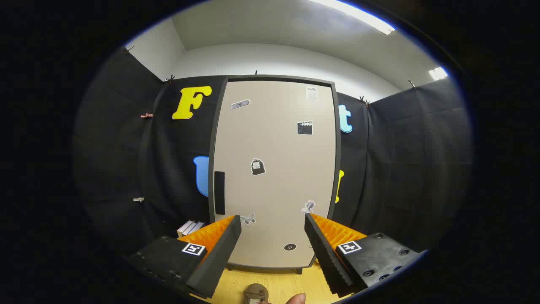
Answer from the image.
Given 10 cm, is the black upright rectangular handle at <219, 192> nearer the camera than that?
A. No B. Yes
A.
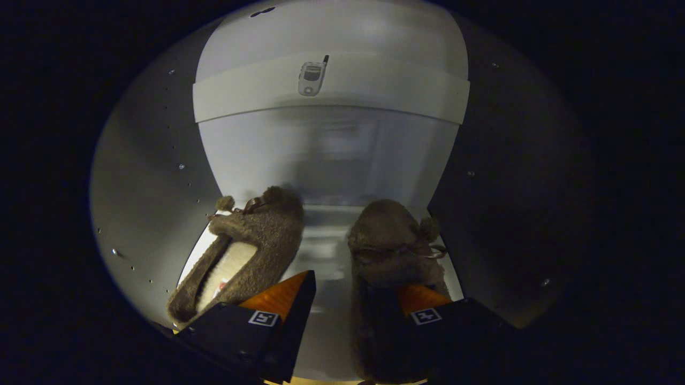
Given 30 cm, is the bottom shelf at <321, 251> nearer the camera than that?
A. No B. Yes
B.
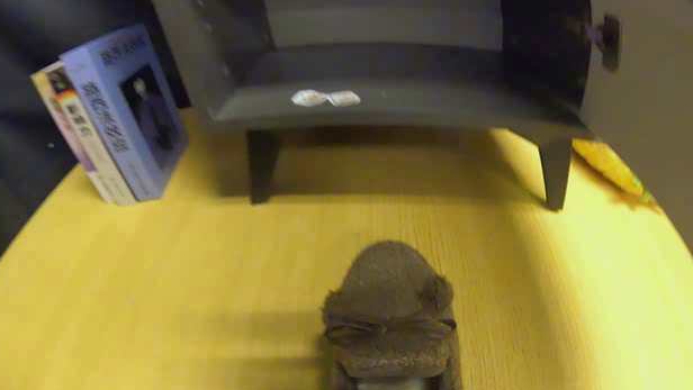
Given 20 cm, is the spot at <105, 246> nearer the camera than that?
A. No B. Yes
A.
